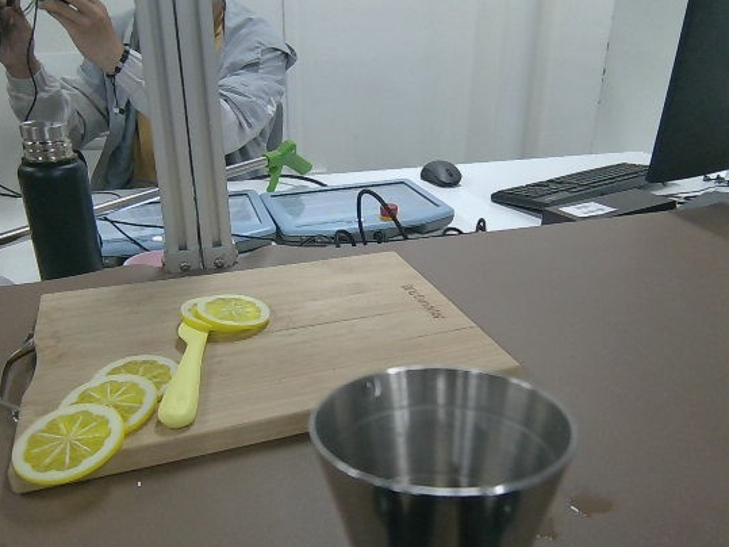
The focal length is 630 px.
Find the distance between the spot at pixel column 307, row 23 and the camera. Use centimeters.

Roughly 246.7 centimeters from the viewpoint.

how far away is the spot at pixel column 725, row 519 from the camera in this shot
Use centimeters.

Roughly 33.4 centimeters from the viewpoint.

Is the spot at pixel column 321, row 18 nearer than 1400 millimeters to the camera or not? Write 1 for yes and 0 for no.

0

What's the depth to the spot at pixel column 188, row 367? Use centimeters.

Estimated at 42.4 centimeters.

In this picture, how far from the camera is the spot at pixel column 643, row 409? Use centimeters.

I'd say 42.8 centimeters.

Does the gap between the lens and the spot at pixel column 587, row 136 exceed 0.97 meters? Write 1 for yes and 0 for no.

1

